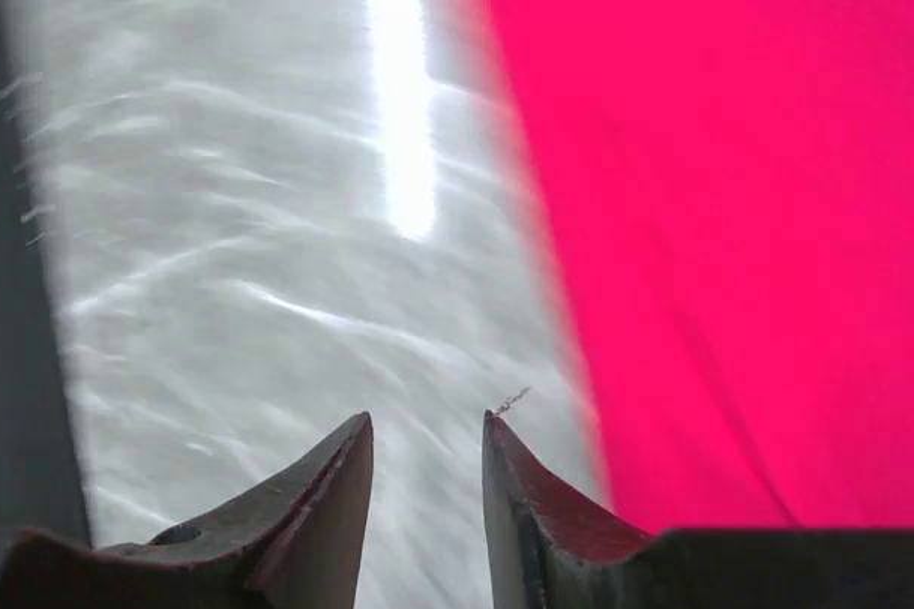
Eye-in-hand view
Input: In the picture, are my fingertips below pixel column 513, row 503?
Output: Nope.
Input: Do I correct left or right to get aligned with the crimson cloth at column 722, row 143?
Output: right
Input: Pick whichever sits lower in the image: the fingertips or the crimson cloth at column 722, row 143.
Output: The fingertips.
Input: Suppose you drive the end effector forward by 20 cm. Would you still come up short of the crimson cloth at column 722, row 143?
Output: Nope.
